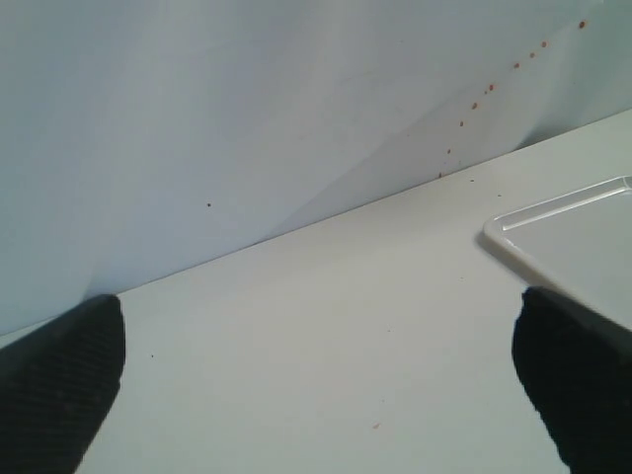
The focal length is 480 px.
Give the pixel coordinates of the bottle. I'd need a view that shows the bottle, and this one doesn't.
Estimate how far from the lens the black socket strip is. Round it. I don't see a black socket strip.
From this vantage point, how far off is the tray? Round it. 46 cm
